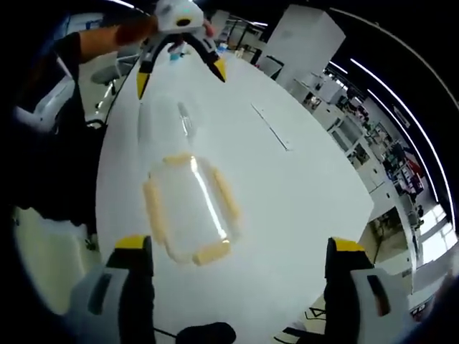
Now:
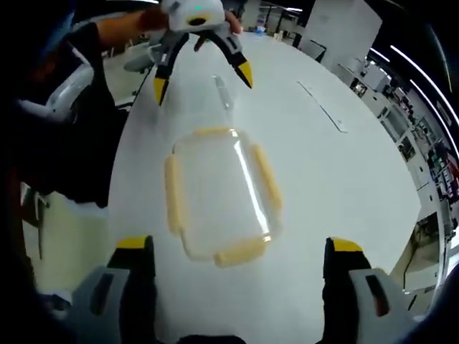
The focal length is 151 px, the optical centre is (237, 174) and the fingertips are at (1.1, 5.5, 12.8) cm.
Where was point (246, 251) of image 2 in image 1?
[215, 252]
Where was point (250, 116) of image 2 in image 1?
[208, 143]
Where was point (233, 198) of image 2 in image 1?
[199, 212]
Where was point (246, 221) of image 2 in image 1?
[211, 228]
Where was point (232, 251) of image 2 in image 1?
[205, 252]
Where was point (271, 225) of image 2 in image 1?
[230, 231]
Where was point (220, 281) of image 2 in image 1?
[200, 276]
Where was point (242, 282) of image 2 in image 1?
[217, 276]
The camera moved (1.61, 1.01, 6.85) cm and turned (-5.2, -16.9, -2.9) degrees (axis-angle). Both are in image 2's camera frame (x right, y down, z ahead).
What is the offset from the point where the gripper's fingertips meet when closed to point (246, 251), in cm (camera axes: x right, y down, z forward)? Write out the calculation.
Match in image 1: (215, 252)
Lens distortion: too large to triangulate
Estimated depth ≈ 18.5 cm
Right of the camera ≈ 1.2 cm
Down from the camera ≈ 10.4 cm
From the fingertips = (right, down, depth) − fingertips = (1.2, 10.4, 18.5) − (1.1, 5.5, 12.8) = (0.1, 4.9, 5.7) cm
Between the fingers? no
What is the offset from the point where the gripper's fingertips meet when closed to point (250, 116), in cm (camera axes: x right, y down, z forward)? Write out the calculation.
Match in image 1: (208, 143)
Lens distortion: too large to triangulate
Estimated depth ≈ 31.8 cm
Right of the camera ≈ 2.9 cm
Down from the camera ≈ -12.8 cm
From the fingertips = (right, down, depth) − fingertips = (2.9, -12.8, 31.8) − (1.1, 5.5, 12.8) = (1.8, -18.3, 19.0) cm
Between the fingers? no
